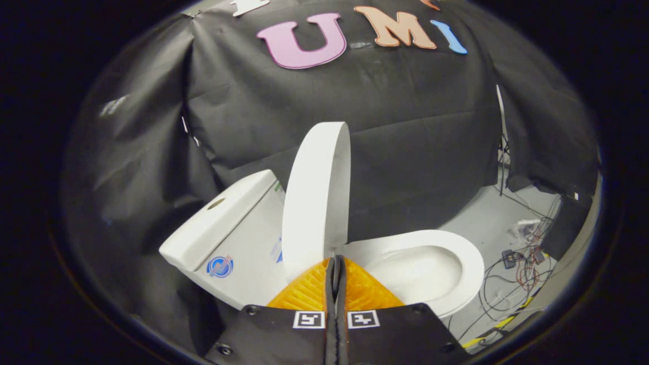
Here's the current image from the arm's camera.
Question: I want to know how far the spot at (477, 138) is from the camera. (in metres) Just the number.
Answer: 0.631

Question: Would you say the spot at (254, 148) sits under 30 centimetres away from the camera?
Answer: No.

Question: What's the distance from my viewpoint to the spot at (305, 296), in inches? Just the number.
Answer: 3.3

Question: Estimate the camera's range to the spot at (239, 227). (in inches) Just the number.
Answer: 11.3

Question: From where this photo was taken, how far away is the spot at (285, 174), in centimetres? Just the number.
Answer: 65.7

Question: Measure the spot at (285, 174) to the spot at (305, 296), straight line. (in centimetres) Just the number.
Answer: 59.8

